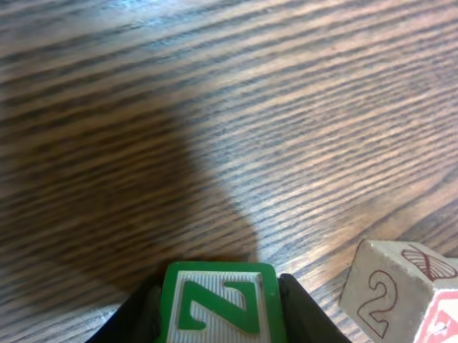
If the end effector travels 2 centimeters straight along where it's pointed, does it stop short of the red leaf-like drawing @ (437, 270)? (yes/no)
no
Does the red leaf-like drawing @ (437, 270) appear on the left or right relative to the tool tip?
right
